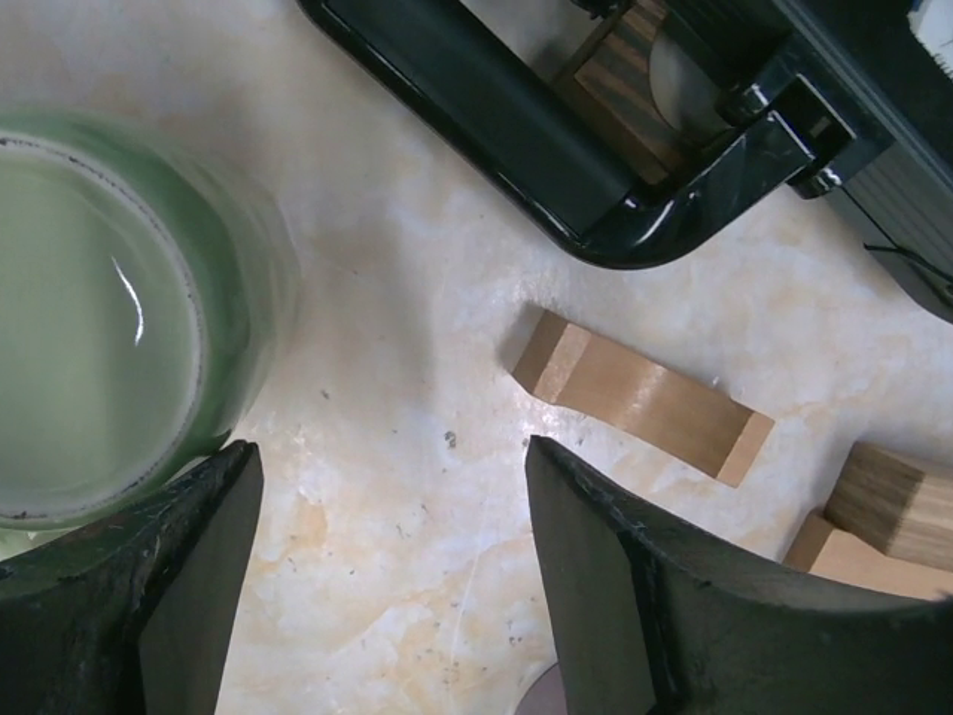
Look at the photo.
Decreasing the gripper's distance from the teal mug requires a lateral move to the left.
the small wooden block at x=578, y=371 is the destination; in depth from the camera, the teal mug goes farther
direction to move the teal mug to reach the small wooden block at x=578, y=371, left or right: right
